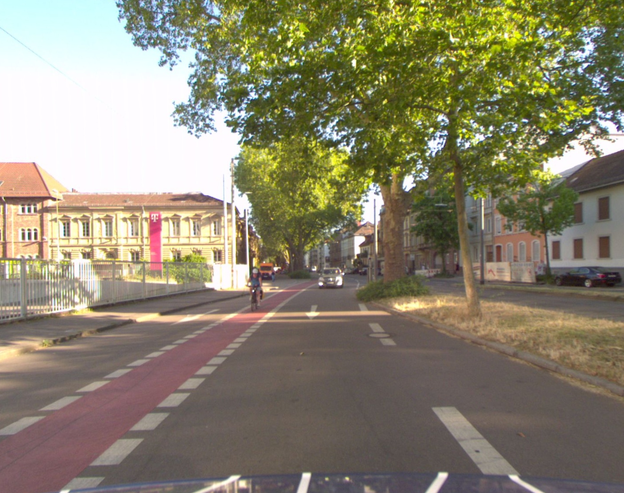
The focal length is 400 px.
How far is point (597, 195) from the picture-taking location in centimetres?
3478

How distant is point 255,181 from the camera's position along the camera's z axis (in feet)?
198

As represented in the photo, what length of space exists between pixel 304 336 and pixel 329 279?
2146 centimetres

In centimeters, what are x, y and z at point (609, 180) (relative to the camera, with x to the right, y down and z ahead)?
(2418, -529, 3346)

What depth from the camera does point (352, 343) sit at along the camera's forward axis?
8.66m

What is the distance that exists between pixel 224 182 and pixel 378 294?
3058 cm

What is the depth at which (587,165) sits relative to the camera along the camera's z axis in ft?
136

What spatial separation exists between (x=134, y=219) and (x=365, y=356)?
5340 cm

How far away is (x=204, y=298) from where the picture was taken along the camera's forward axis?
75.6 ft

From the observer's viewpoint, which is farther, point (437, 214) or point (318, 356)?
point (437, 214)

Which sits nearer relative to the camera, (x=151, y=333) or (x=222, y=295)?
(x=151, y=333)

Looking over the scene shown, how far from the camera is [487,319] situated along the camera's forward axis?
9793 mm

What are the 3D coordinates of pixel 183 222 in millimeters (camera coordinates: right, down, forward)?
(-17512, -3143, 54861)

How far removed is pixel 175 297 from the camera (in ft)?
73.7

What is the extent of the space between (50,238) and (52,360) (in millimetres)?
53983

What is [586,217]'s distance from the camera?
35.9 metres

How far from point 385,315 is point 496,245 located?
4200cm

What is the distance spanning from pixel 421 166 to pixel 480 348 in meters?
4.08

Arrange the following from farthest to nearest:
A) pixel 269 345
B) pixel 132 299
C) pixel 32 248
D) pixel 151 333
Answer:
pixel 32 248
pixel 132 299
pixel 151 333
pixel 269 345

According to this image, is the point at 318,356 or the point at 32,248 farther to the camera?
the point at 32,248

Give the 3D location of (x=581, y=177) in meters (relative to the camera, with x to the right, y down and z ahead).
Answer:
(25.74, -6.50, 39.33)

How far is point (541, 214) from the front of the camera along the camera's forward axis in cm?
3427

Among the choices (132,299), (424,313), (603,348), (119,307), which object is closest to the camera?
(603,348)
